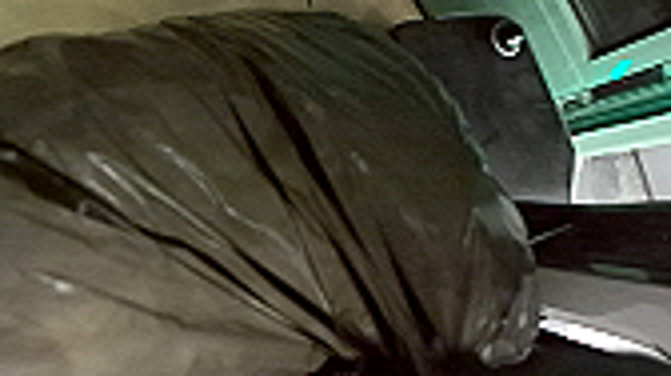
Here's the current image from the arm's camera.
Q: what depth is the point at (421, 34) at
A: 528 mm
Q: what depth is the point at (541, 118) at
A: 548 mm
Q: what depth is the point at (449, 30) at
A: 540 mm
